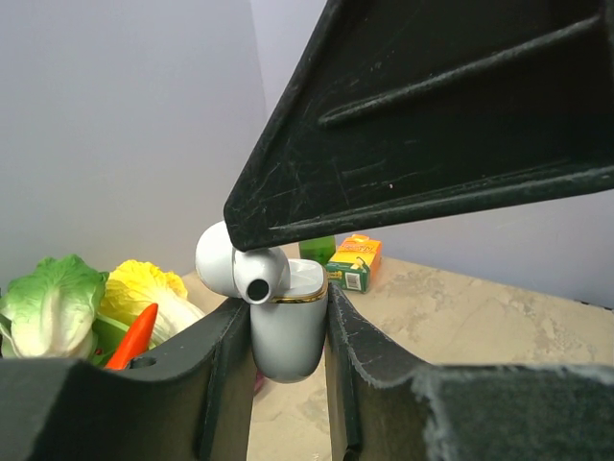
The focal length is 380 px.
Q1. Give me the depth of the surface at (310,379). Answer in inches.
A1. 19.0 in or so.

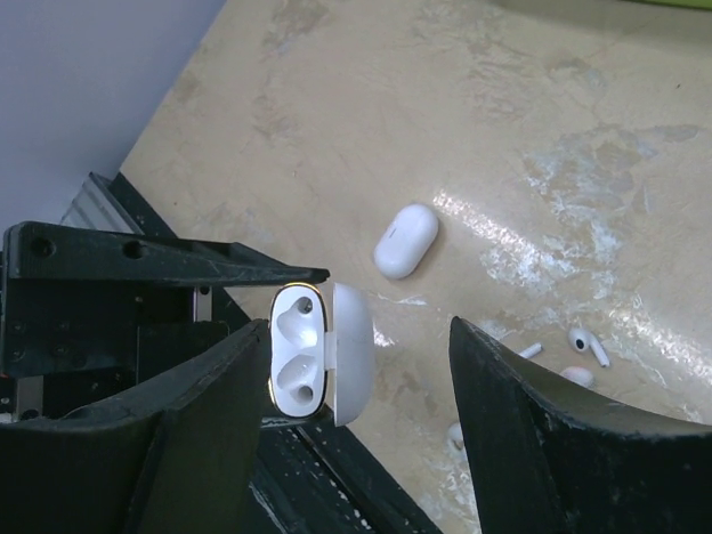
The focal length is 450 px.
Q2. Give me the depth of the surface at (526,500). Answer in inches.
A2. 3.1 in or so.

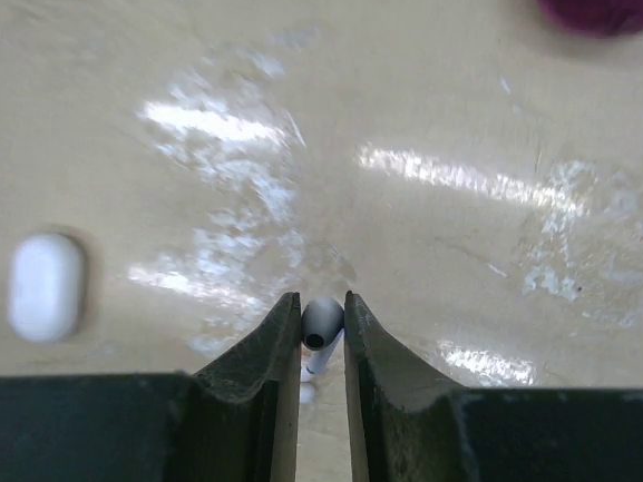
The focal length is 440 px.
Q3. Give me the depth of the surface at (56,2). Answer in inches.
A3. 10.3 in or so.

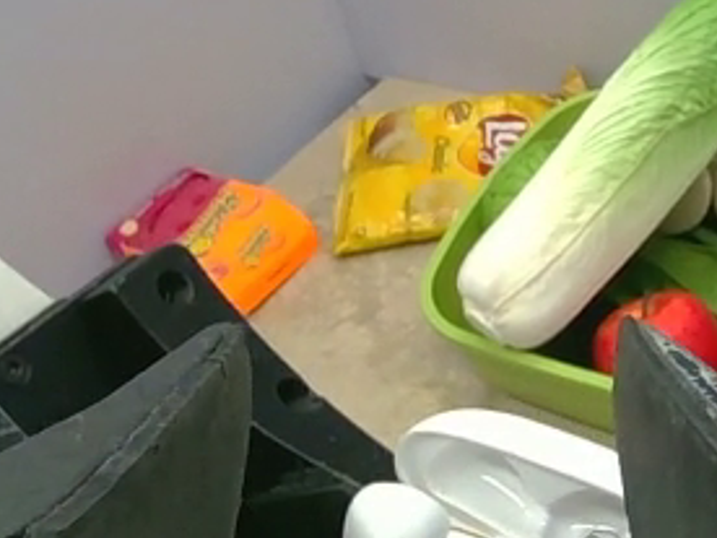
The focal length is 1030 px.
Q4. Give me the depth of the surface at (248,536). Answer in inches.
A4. 8.0 in or so.

